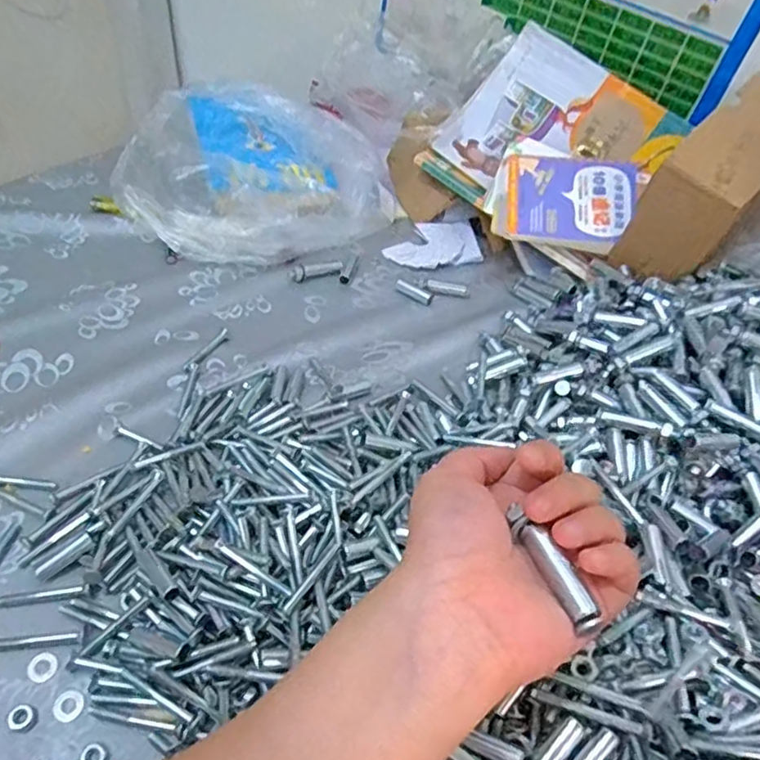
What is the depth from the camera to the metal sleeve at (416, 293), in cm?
60.0
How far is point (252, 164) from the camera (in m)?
0.620
